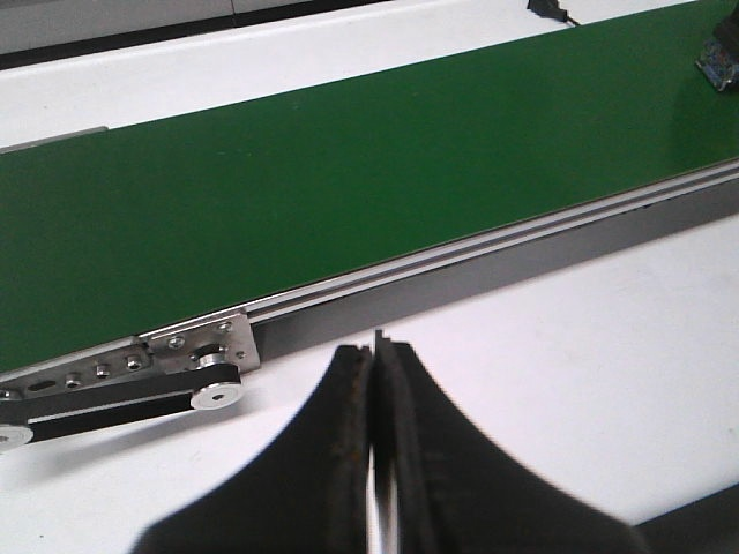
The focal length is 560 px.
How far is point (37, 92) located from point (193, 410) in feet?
1.07

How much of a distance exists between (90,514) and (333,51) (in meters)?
0.40

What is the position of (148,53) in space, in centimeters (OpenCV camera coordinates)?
(-19.9, -17.7, 51.1)

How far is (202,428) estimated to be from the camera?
323 mm

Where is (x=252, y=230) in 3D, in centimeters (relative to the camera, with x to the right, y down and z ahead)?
(-6.6, -1.2, 31.6)

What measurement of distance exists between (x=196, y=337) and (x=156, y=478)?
0.276ft

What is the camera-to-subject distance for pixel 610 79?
0.39 meters

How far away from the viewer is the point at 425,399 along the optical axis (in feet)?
0.31

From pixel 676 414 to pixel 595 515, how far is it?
317mm

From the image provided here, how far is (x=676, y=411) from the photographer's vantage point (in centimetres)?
33.2

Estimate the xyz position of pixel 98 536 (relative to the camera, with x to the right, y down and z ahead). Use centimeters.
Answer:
(-13.8, 14.5, 29.1)

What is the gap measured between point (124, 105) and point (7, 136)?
0.09 meters

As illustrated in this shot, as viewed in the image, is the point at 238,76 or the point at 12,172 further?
the point at 238,76

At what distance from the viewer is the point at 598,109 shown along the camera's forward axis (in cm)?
37.3

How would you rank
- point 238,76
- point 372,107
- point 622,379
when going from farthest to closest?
1. point 238,76
2. point 372,107
3. point 622,379

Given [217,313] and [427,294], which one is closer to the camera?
[217,313]

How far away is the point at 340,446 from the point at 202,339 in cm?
23.3

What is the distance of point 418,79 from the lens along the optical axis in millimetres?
390

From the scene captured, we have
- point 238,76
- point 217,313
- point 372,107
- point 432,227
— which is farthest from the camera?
point 238,76

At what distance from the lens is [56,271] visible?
0.30 metres

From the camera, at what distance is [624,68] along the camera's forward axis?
0.40 metres

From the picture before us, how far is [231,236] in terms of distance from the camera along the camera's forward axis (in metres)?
0.31

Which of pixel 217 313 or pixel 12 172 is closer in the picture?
pixel 217 313
